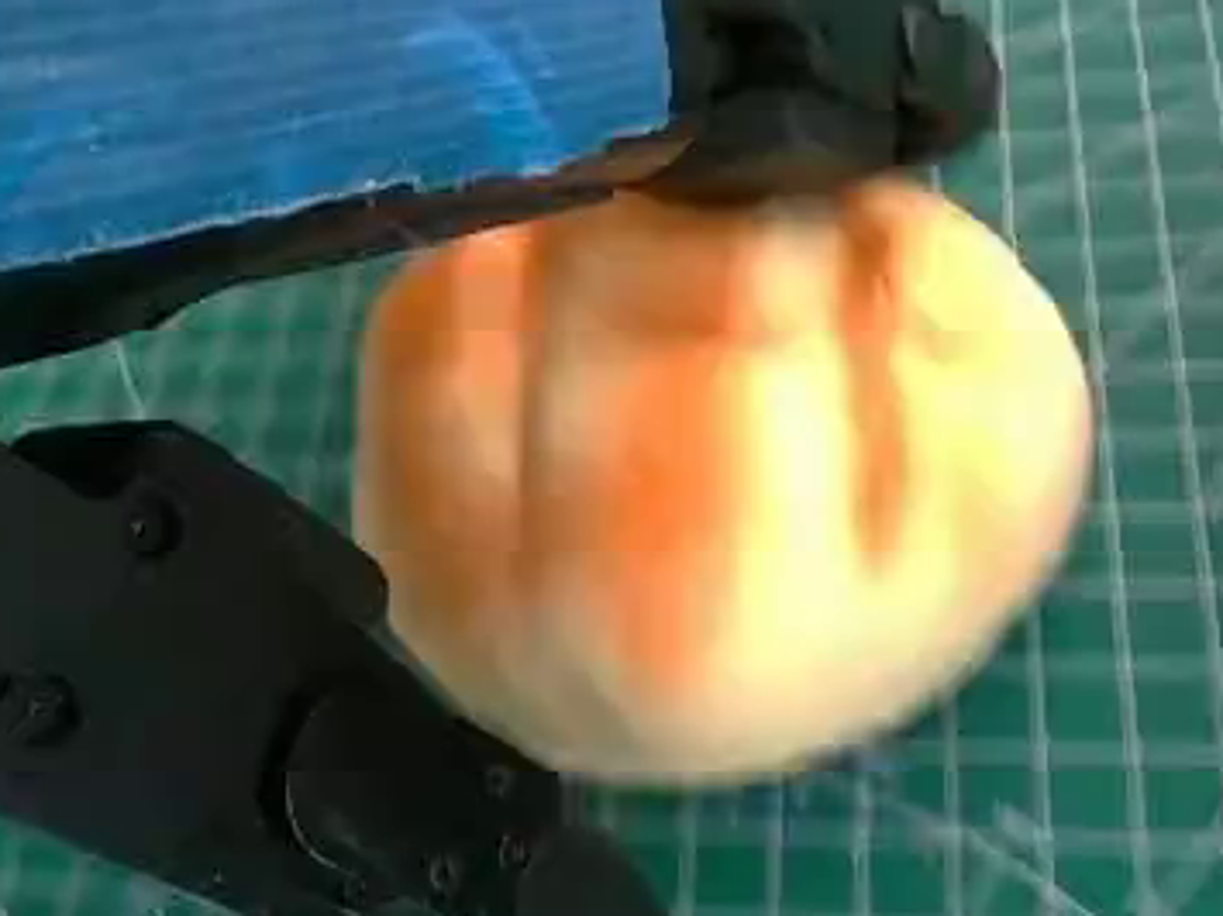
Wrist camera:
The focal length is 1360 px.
1. Where in the image do you see the bun, and how far from the camera (in metres)? Not visible? Then just say 'missing'.
(718, 480), 0.124 metres
